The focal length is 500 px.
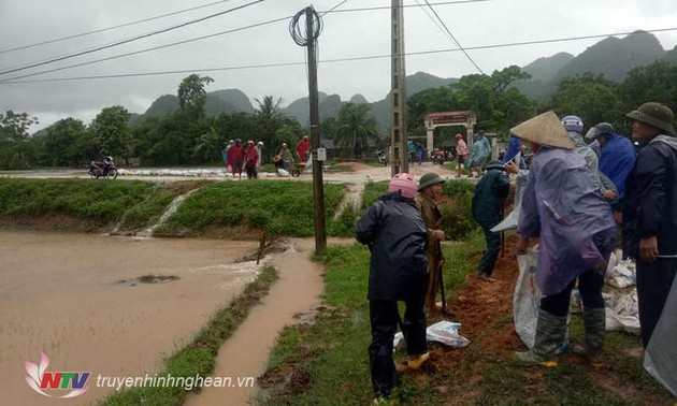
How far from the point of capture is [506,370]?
140 inches

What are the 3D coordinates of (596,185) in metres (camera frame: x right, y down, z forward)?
(1.70, -0.12, 3.28)

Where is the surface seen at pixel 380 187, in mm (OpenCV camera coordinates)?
(1298, -477, 15242)

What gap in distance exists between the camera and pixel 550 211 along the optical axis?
3.19 m

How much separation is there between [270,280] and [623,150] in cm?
594

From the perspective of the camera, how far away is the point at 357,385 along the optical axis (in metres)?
4.05

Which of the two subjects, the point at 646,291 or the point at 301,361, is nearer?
the point at 646,291

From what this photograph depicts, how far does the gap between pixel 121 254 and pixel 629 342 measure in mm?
11463

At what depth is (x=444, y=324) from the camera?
448 cm

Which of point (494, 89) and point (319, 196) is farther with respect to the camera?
point (494, 89)

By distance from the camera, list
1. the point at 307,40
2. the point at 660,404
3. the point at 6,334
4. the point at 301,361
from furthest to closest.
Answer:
the point at 307,40 → the point at 6,334 → the point at 301,361 → the point at 660,404

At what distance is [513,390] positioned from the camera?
329 cm

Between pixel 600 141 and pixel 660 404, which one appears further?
pixel 600 141

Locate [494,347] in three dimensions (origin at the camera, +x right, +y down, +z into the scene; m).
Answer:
(1.25, 1.16, 4.00)

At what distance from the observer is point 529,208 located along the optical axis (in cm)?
339

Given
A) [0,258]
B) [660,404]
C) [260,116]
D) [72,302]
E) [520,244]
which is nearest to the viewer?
[660,404]

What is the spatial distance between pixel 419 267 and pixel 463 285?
3.12 meters

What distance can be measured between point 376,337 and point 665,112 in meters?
2.52

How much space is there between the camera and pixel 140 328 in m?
6.66

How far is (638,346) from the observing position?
3.81 meters

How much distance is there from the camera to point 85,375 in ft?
17.0

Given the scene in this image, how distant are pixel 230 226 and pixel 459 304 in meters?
10.4

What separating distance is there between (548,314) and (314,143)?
24.5 ft
